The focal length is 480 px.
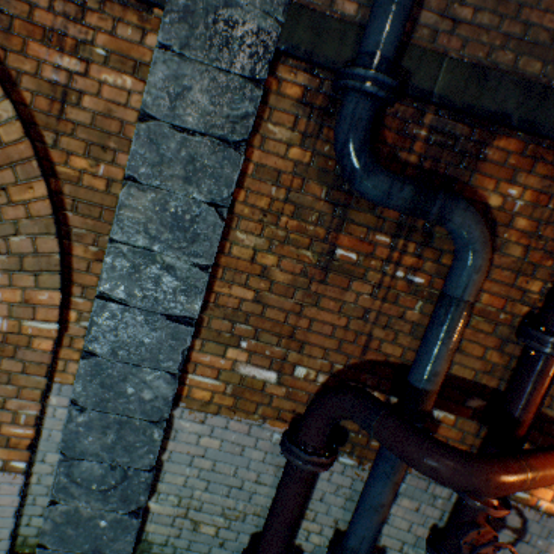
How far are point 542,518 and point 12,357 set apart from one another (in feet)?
12.7

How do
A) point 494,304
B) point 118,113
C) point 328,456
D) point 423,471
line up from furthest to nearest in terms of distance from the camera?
1. point 494,304
2. point 328,456
3. point 118,113
4. point 423,471

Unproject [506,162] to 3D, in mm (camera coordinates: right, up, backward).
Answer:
(1499, 751, -3288)

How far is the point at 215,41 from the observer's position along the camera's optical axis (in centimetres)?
282

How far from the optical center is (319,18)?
2.98 m

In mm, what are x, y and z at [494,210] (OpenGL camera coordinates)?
(1448, 442, -3342)

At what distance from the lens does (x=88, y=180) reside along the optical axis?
3016 millimetres

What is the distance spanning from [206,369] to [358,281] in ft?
4.14

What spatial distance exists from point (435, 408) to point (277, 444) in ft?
3.93

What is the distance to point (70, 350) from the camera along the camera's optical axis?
128 inches

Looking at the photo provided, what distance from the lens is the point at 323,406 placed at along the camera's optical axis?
313 cm

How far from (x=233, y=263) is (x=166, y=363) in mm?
816

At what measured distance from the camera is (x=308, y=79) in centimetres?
315

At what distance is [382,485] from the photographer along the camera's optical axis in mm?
3316

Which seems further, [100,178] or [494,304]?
[494,304]

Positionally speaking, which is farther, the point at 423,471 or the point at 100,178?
the point at 100,178

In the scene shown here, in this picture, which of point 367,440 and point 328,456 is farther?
point 367,440

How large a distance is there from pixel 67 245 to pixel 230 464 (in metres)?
2.01

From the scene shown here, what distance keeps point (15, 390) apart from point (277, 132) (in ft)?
7.97

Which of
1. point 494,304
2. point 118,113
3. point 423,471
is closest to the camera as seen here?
point 423,471

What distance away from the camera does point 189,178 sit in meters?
2.97

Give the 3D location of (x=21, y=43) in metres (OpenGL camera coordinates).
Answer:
(-1.47, 1.34, -2.72)

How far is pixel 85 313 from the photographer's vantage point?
10.5ft
